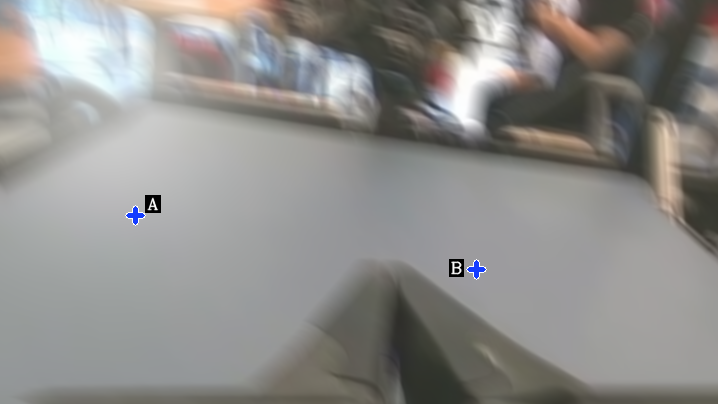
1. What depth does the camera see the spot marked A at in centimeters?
43.4
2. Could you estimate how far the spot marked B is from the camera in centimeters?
43.8
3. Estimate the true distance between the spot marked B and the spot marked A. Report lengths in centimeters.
30.4
